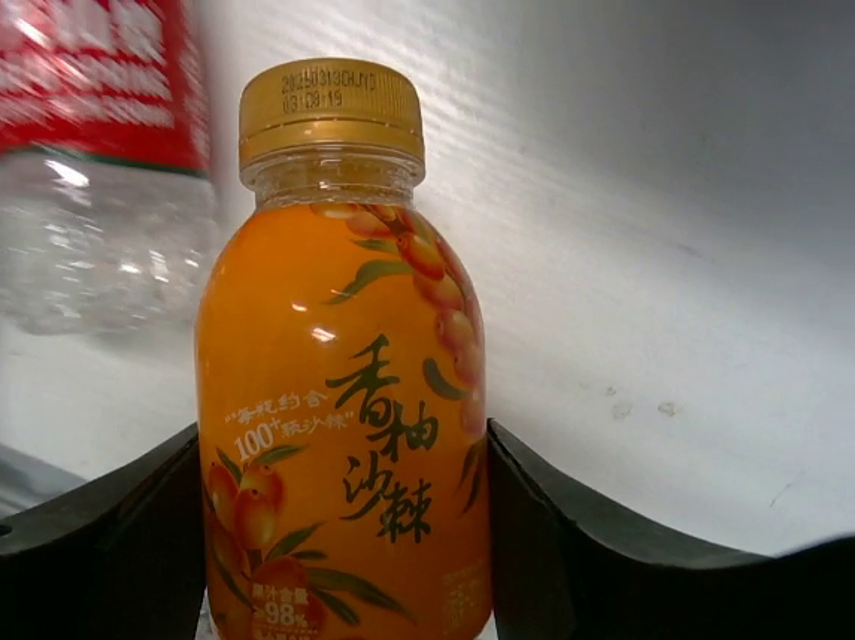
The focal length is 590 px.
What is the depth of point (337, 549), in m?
0.099
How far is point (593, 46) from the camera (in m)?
0.173
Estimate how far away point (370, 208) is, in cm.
10.9
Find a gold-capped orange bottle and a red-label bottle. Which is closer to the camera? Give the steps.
Gold-capped orange bottle: at (349, 449), depth ≈ 9.8 cm
Red-label bottle: at (66, 149), depth ≈ 13.4 cm
Depths: 9.8 < 13.4
Closer to the camera: gold-capped orange bottle
